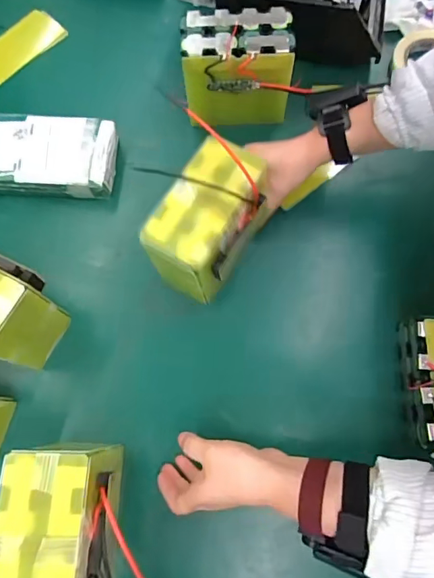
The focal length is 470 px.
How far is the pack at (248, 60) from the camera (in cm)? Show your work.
Opposite edges: (227, 10), (227, 127)
Physical size ≈ 15.6 cm
Size in pixels = 127 - 10 = 117 px
Distance = focal length × physical size / size in pixels = 470 × 15.6 / 117 = 62.7 cm
